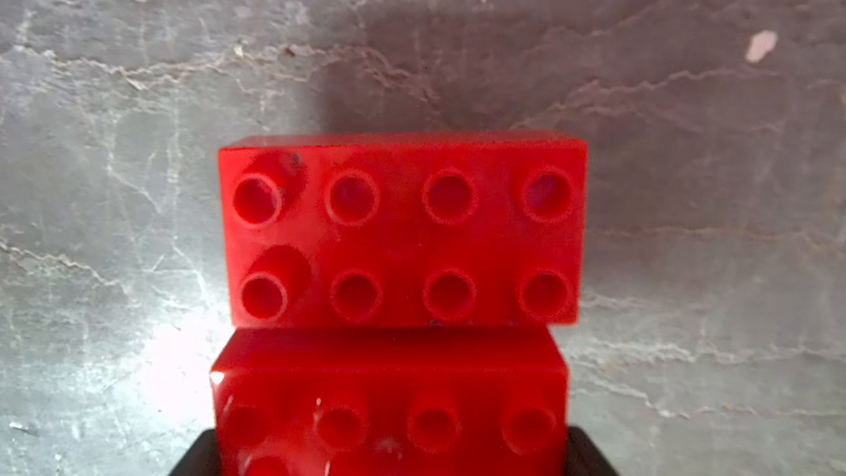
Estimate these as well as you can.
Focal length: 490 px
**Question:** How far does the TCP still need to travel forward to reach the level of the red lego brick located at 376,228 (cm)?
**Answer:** Something like 0.9cm.

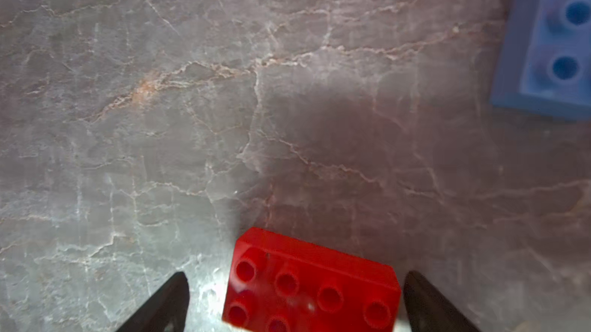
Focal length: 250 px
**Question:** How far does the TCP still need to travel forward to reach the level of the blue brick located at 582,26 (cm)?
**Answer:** Something like 2.2cm.

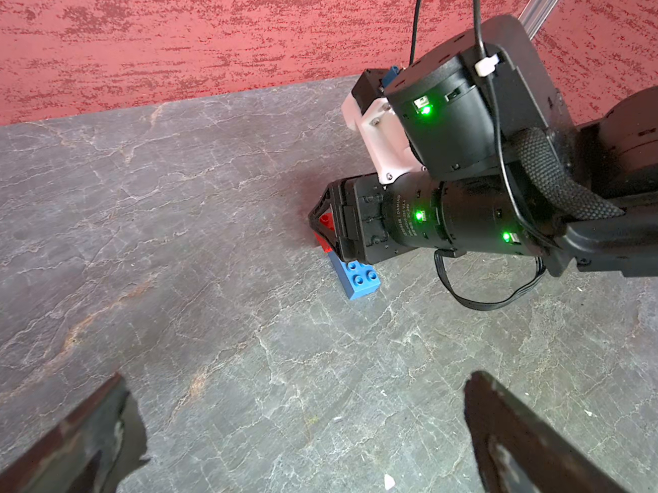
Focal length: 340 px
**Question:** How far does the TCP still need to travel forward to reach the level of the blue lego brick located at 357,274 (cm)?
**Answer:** Something like 21.4cm.

